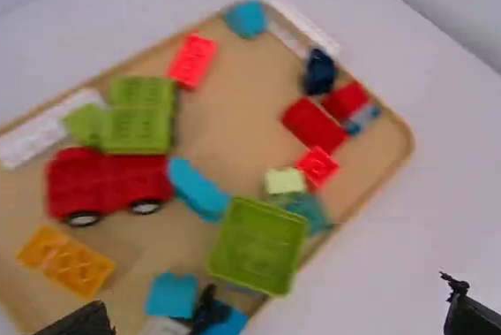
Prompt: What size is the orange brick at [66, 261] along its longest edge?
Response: 6.4 centimetres.

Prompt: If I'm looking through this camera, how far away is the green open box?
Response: 27.7 centimetres.

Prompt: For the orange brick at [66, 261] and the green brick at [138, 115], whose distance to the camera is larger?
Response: The green brick.

